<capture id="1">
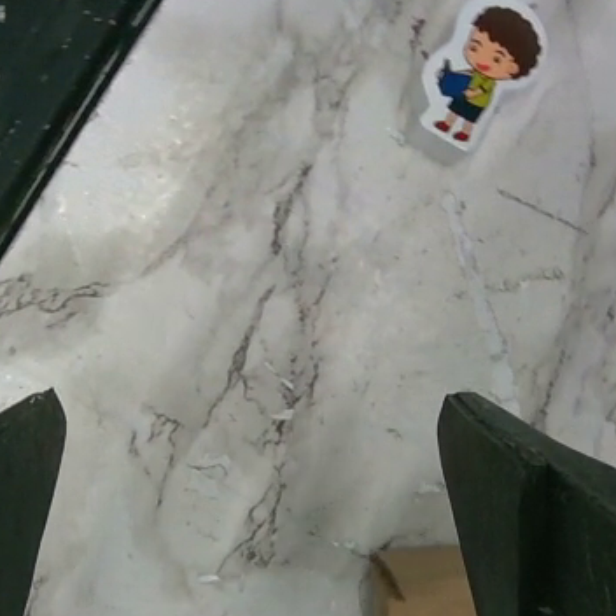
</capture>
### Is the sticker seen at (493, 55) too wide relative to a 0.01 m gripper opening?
Yep

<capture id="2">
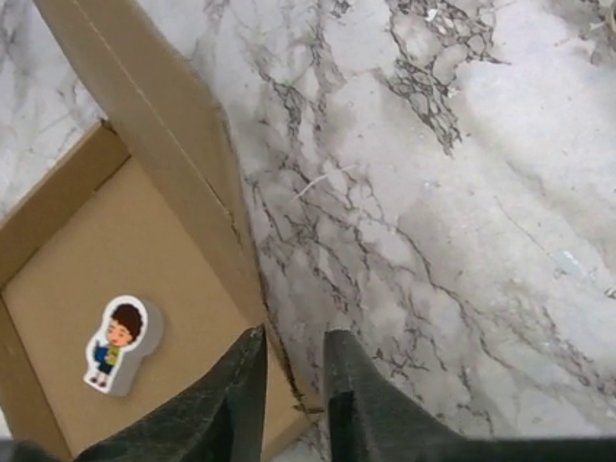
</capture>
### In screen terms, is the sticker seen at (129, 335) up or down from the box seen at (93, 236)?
down

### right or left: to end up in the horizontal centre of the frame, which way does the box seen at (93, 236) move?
right

